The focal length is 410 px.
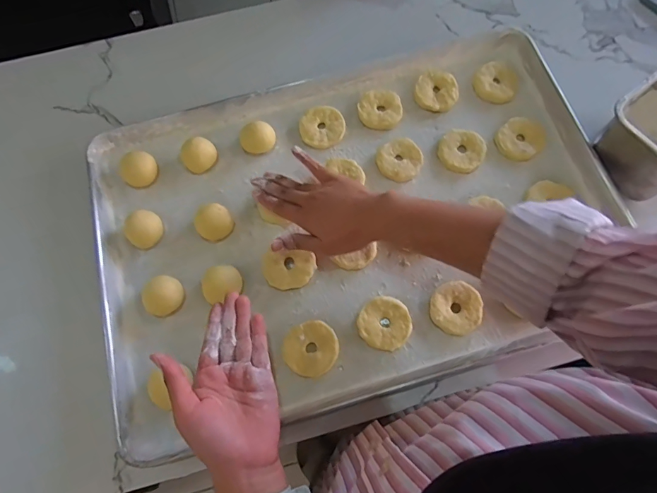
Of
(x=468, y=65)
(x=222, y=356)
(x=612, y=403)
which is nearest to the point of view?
(x=612, y=403)

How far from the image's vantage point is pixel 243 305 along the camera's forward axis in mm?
394

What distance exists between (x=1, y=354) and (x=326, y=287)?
41.4 centimetres

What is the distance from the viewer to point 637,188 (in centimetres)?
47.5

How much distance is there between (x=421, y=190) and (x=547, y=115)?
7.78 inches

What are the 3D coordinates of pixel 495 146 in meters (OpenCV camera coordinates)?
(0.217, -0.130, 0.525)

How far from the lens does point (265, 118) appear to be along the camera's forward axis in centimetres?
53.1

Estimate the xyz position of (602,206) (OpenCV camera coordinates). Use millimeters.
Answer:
(330, -48, 487)

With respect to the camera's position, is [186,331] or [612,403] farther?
[186,331]

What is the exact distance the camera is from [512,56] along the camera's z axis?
0.550 metres

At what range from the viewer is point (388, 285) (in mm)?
471

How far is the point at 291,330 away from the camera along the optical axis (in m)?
0.449

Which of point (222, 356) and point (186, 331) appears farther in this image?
point (186, 331)

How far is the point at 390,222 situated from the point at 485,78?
297 mm

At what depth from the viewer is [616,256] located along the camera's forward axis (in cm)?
28.7

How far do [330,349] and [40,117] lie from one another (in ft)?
1.668

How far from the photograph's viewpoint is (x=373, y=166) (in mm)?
521

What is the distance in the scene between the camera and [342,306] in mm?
464

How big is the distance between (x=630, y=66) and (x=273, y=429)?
0.665m

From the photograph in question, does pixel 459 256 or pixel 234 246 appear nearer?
pixel 459 256

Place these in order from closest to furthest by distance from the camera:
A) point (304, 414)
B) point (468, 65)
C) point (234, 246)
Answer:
point (304, 414) < point (234, 246) < point (468, 65)

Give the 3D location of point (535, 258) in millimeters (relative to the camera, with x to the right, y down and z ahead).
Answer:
(168, 10, 327)

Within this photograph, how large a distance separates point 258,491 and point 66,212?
0.459m
